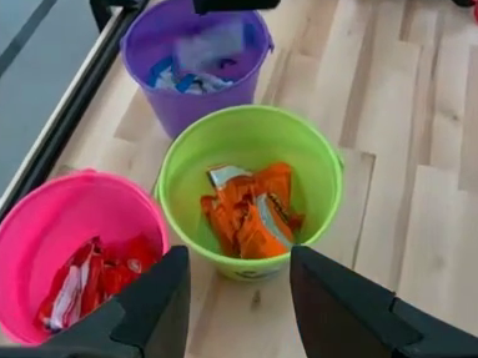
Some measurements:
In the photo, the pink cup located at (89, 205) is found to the left of the gripper.
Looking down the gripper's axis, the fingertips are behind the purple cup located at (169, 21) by 40 centimeters.
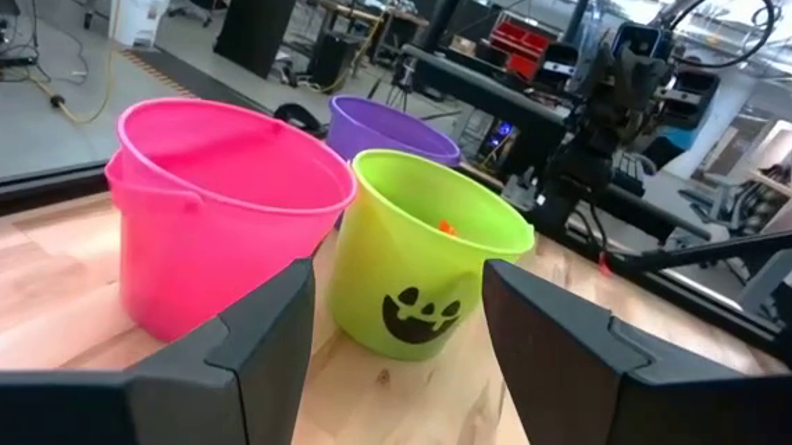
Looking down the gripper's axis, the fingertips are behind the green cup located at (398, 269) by 16 centimeters.
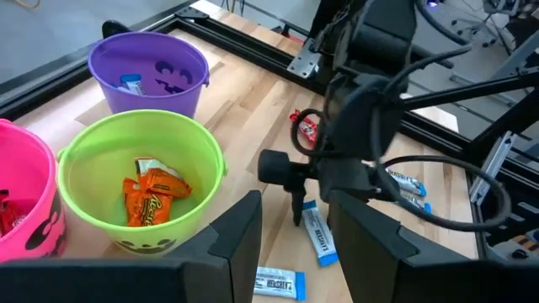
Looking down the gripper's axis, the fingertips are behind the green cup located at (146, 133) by 22 centimeters.
